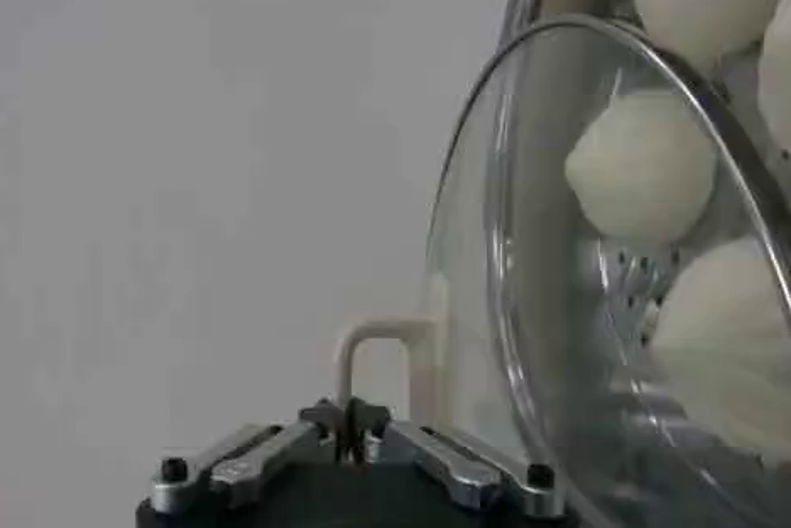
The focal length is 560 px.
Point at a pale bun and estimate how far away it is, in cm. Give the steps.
Pixel: (643, 166)
Opposite edges: (591, 125), (703, 212)
Span in the image = sqrt((703 - 591)**2 + (212 - 125)**2) = 142 px
Actual span ~ 6.5 cm
Distance from the camera = focal length * actual span / span in the image = 560 * 6.5 / 142 = 25.6 cm
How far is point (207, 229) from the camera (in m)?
0.510
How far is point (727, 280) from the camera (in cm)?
18.5
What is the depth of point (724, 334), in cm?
18.1
